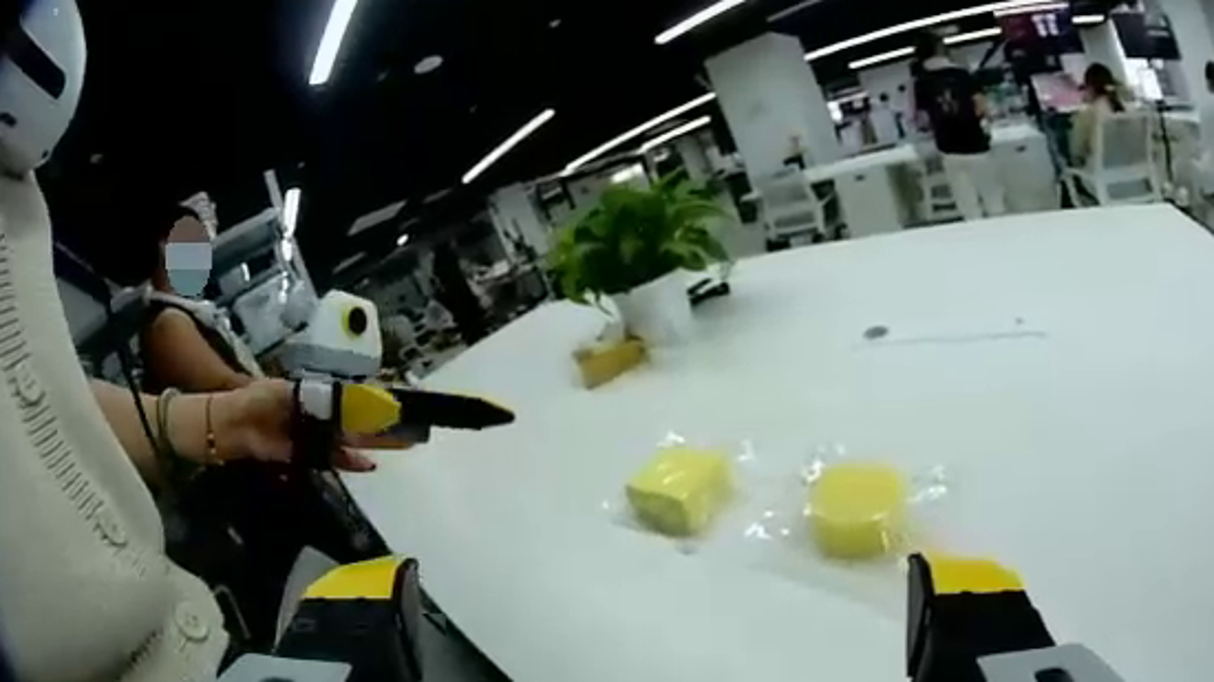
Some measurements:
- If a robot mixed up left and right and fetched what it thought was the right one of the green plant and the round yellow block near <857, 497> in this image, which would it bring, the green plant or the round yellow block near <857, 497>?
- The green plant
- When the green plant is pulled away from the round yellow block near <857, 497>, which side of the green plant goes last, left or right?
- Right
- Two boxes are each made to snugly fit one item, the round yellow block near <857, 497> or the green plant. Which box is made for the green plant, the bigger box or the smaller box?
- The bigger box
- Viewing this photo on a small screen that starts at the top and scrolls down, which of the round yellow block near <857, 497> or the green plant comes into view last?
- The round yellow block
- If rows were numbered upward starting from the bottom edge, which of the square yellow silicone block near <680, 488> or the green plant would be in a lower-numbered row?
- The square yellow silicone block
- If you resized a life-size image of the square yellow silicone block near <680, 488> to match the actual dimensions of the green plant, would you be enlarging it?
- Yes
